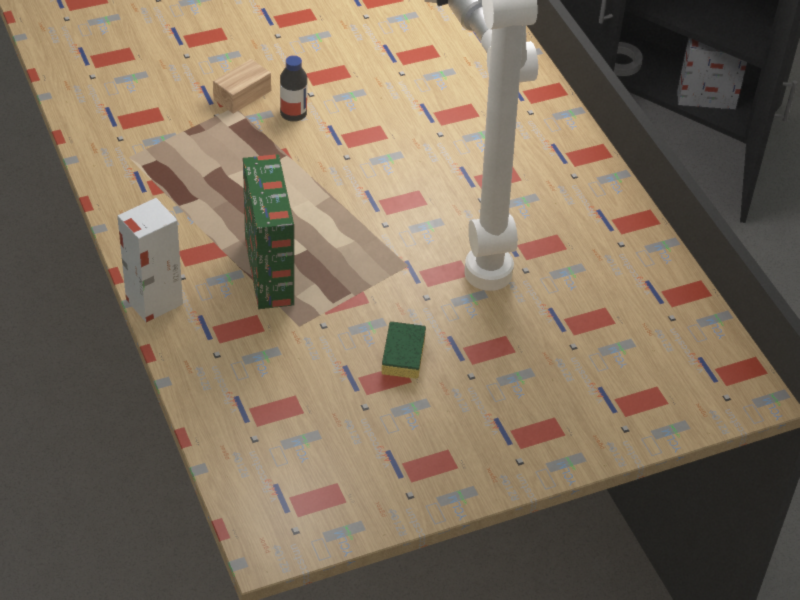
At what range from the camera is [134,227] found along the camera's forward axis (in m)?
2.776

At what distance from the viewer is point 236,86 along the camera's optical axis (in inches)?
128.18

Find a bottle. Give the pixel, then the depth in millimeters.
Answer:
(293,90), 3212 millimeters

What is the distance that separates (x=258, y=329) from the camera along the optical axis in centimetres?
290.8

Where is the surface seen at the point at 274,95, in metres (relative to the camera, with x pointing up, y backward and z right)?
(0.391, -3.316, -0.240)

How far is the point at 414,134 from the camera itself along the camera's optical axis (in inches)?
128.29

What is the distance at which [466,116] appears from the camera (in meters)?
3.300

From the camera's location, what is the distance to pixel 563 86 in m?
3.373

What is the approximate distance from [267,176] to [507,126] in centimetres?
41.2

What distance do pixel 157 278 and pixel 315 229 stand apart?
0.346 m

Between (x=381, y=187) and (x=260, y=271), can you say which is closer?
(x=260, y=271)

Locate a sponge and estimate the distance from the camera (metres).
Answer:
(403, 350), 2.852 metres

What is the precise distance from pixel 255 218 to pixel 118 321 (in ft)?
4.150

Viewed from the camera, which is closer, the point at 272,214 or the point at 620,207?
the point at 272,214

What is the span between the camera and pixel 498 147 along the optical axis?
2796mm

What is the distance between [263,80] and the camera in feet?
10.778

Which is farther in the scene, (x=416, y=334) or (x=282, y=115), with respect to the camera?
(x=282, y=115)

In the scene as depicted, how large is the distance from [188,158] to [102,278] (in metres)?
0.972

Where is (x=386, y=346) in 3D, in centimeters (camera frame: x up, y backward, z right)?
(-7.7, -285.6, -2.2)
